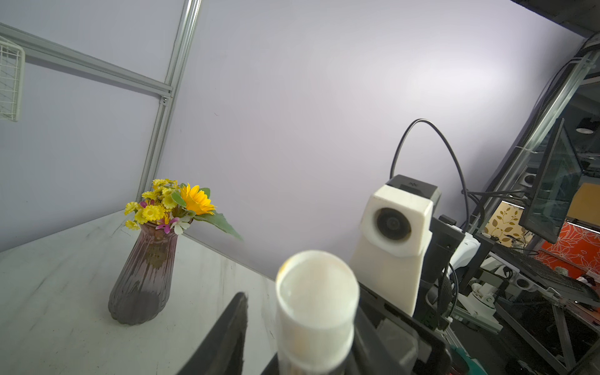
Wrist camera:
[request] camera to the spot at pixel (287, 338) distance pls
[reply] 0.061 m
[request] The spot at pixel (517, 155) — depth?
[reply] 0.574 m
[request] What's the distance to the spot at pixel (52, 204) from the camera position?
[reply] 0.498 m
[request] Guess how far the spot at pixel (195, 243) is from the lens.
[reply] 0.691 m
